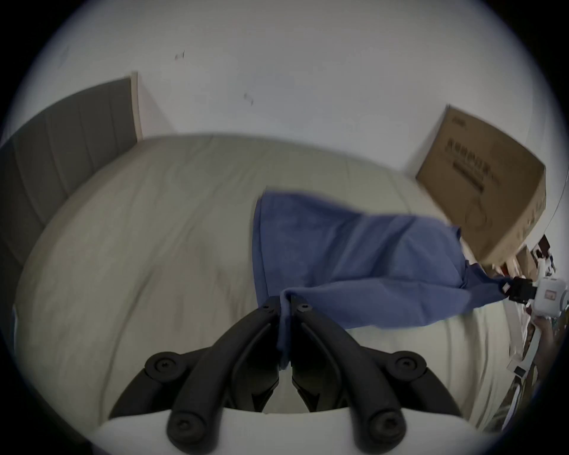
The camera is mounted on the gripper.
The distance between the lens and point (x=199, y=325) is 14.5 cm.
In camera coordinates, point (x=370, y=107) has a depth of 53.7 cm.
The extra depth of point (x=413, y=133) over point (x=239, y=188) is 25.6 cm.
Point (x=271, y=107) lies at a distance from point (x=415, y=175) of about 81.1 cm.
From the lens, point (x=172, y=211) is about 24.9 cm away.
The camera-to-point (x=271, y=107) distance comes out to 56.8 cm.
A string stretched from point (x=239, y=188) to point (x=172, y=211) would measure 13.8 cm.
